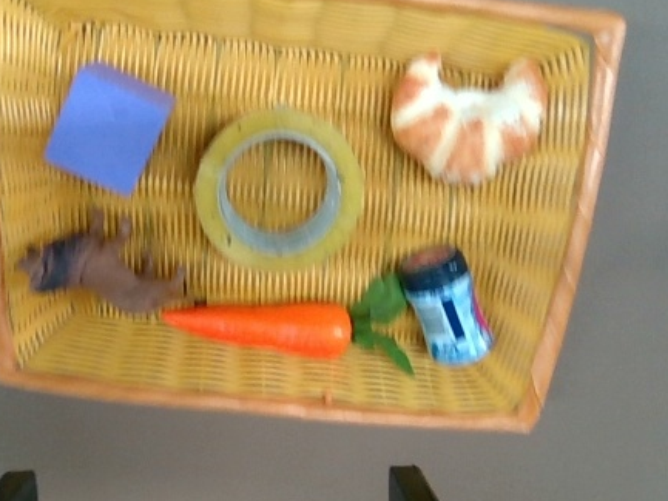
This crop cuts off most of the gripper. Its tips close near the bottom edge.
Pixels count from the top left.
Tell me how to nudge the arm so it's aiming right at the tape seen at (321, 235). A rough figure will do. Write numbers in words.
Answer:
right: six centimetres / up: five centimetres
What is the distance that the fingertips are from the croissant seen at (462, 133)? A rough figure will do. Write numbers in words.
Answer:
thirty centimetres
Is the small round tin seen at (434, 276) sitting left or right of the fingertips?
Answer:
right
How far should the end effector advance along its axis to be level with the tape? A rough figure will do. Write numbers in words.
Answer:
twenty-five centimetres
